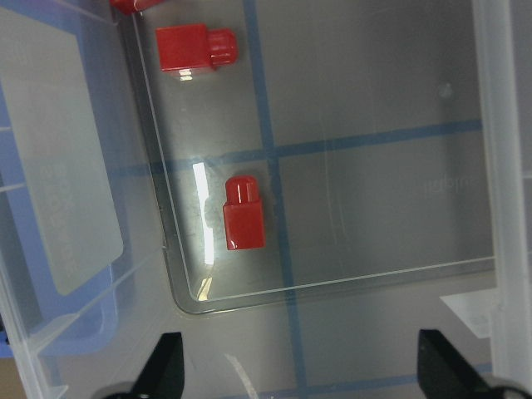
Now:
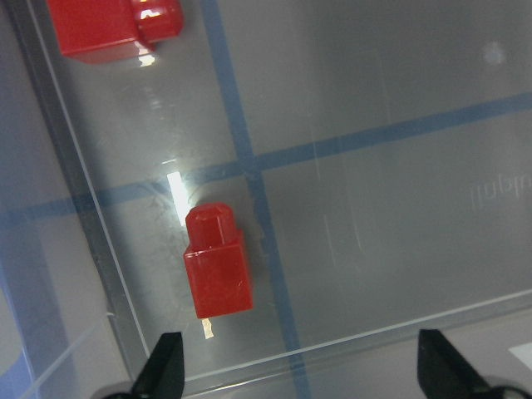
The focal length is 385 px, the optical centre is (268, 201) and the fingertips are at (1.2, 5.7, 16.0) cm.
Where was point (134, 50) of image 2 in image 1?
[204, 70]
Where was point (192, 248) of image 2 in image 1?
[228, 203]
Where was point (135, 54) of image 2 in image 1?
[203, 72]
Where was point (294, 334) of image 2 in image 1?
[290, 275]
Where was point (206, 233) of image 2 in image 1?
[238, 194]
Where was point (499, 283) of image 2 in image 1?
[440, 252]
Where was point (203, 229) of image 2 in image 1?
[236, 191]
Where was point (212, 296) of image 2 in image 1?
[239, 234]
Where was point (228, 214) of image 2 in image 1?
[253, 183]
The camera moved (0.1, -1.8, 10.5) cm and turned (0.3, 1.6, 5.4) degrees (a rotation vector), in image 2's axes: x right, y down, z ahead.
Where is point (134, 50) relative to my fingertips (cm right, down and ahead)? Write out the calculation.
In image 1: (204, 70)
Lens distortion: small
Without the rotation = (204, 70) rotated by (-0.3, -1.6, -5.4) degrees = (181, 79)
Disparity in x = 181 - 134 = 47 px
Pixels from centre = 181 - 268 = -87 px
Depth = (focal length · move right - pixels from centre · move ahead) / disparity = (385 · 0.1 - (-87) · 10.5) / 47 = (38.5 - (-913.5)) / 47 = 952 / 47 = 20.3 cm
Right of the camera = (x - centre x) · depth / focal length = (134 - 268) · 20.3 / 385 = -7.1 cm
Down from the camera = (y - centre y) · depth / focal length = (50 - 201) · 20.3 / 385 = -8.0 cm
Offset = (right, down, depth) - fingertips = (-7.1, -8.0, 20.3) - (1.2, 5.7, 16.0) = (-8.3, -13.7, 4.3) cm
Would the fingertips close on that exact spot? no
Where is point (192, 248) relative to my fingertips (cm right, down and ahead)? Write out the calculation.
In image 1: (228, 203)
Lens distortion: small
Without the rotation = (228, 203) rotated by (-0.3, -1.6, -5.4) degrees = (218, 209)
Disparity in y = 209 - 248 = -39 px
Pixels from centre = 209 - 201 = 8 px
Depth = (focal length · move down - pixels from centre · move ahead) / disparity = (385 · (-1.8) - 8 · 10.5) / (-39) = (-693 - 84) / (-39) = -777 / (-39) = 19.9 cm
Right of the camera = (x - centre x) · depth / focal length = (192 - 268) · 19.9 / 385 = -3.9 cm
Down from the camera = (y - centre y) · depth / focal length = (248 - 201) · 19.9 / 385 = 2.4 cm
Offset = (right, down, depth) - fingertips = (-3.9, 2.4, 19.9) - (1.2, 5.7, 16.0) = (-5.1, -3.3, 3.9) cm
Would the fingertips close on that exact spot? no
